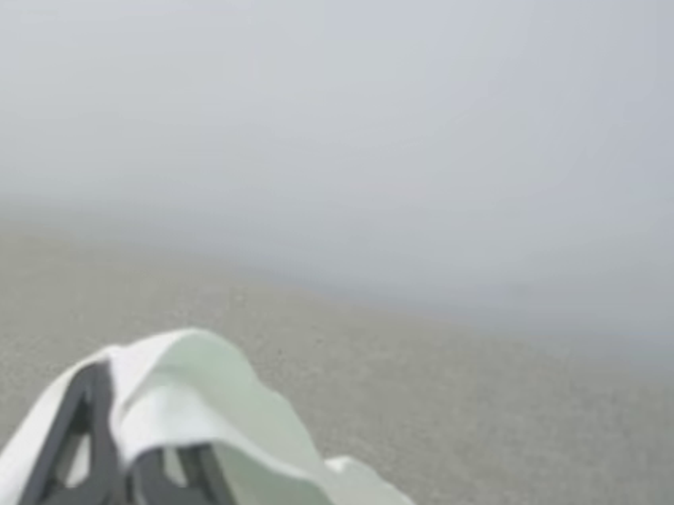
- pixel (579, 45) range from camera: 0.574 metres.
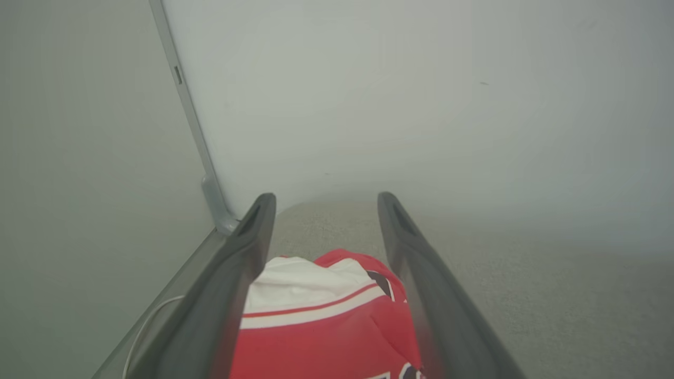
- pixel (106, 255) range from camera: 0.483 metres.
